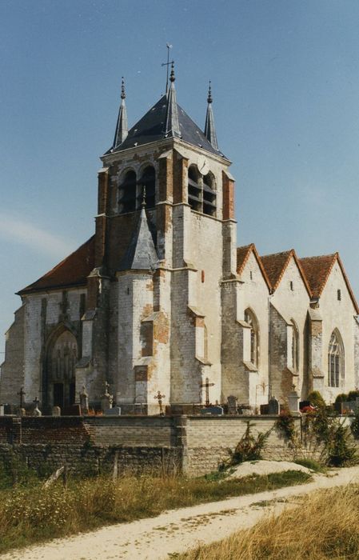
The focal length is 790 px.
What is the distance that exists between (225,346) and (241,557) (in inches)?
1045

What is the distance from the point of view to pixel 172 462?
2781 centimetres

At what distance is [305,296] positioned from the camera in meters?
48.7

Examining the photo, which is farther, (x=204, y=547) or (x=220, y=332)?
(x=220, y=332)

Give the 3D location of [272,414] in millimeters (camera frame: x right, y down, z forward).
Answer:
(3834, 5536, 32531)

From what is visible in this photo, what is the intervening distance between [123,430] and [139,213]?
48.6 feet

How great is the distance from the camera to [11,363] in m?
44.3

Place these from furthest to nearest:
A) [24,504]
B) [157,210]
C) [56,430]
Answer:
[157,210] > [56,430] > [24,504]

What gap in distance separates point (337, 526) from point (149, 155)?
28211 millimetres

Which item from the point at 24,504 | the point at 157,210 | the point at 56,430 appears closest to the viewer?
the point at 24,504

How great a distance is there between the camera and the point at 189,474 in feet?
90.7

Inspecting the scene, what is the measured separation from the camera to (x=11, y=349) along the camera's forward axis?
4438 cm

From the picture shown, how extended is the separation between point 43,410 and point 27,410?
36.1 inches

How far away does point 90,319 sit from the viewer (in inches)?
1563

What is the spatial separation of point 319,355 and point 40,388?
55.1ft

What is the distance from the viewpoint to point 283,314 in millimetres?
46344

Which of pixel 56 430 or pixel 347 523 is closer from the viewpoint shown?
pixel 347 523

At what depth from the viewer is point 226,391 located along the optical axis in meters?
40.3

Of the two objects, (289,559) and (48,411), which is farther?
(48,411)

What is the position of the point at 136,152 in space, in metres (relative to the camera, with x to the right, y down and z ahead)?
(-2.32, -6.86, 42.34)

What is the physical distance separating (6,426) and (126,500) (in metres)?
13.9

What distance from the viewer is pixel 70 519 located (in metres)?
17.8

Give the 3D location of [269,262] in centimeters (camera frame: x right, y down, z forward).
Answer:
(559, -111, 4872)
